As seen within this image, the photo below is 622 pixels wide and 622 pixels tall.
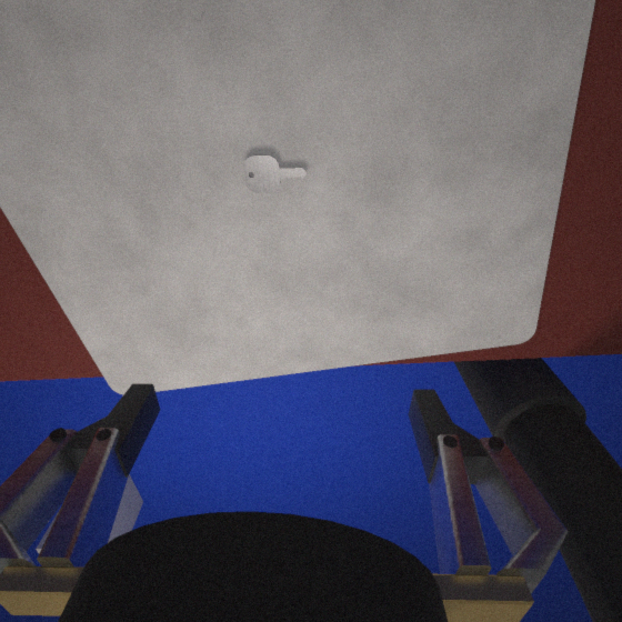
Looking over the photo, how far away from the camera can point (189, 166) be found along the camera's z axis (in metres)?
0.26

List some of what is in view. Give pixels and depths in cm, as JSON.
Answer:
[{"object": "key", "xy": [267, 173], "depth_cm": 26.0}]

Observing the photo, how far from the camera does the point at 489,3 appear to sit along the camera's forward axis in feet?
0.70

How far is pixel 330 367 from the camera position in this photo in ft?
1.17

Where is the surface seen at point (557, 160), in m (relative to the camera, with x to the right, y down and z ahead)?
(0.174, -0.106, 0.258)

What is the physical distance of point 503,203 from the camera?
0.900ft

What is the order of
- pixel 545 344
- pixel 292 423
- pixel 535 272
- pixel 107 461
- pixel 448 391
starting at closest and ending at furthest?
pixel 107 461, pixel 535 272, pixel 545 344, pixel 448 391, pixel 292 423

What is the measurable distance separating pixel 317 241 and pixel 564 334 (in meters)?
0.25

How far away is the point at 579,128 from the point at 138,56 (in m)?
0.29

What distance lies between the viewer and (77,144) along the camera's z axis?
25.3cm

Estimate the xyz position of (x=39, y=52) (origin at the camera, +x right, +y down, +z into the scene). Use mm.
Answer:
(-168, -159, 226)

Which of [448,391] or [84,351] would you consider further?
[448,391]

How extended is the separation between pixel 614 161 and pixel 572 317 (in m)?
0.13

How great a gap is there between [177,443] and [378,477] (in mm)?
784

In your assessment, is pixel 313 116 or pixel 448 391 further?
pixel 448 391

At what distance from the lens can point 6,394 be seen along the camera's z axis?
48.02 inches

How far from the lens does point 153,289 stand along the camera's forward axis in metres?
0.31

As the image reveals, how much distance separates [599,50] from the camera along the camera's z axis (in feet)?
0.74
